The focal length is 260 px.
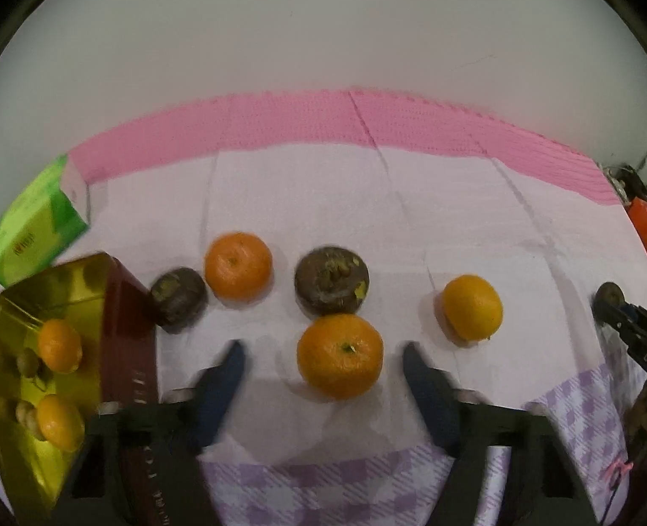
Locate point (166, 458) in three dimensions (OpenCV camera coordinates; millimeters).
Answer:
(-41, 51, 44)

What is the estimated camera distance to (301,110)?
10.58 inches

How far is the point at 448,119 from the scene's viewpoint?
0.289 metres

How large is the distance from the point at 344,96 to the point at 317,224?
23.0 centimetres

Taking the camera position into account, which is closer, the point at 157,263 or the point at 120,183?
the point at 157,263

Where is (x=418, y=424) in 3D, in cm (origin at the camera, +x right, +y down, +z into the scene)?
(5.1, 8.5, 11.3)

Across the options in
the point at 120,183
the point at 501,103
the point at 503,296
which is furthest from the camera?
the point at 501,103

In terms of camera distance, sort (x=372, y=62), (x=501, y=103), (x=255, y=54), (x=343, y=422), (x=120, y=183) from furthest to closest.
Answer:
(x=501, y=103) → (x=372, y=62) → (x=255, y=54) → (x=120, y=183) → (x=343, y=422)

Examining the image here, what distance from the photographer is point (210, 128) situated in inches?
9.81

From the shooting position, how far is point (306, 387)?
0.123 m

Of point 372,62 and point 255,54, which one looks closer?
point 255,54

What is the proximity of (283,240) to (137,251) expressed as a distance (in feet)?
0.376

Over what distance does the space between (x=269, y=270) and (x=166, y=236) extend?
96mm

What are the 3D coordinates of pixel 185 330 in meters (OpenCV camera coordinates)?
(-0.081, 0.039, 0.134)

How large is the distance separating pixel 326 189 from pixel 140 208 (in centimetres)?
16.3

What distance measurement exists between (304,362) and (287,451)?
51 millimetres

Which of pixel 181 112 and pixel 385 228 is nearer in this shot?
pixel 385 228

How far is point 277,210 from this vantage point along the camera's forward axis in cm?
18.3

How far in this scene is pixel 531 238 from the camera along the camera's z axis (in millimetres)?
186

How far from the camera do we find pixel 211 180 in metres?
0.201

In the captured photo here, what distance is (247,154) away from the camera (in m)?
0.219

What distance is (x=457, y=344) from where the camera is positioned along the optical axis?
0.137m

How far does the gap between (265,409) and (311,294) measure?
65 millimetres
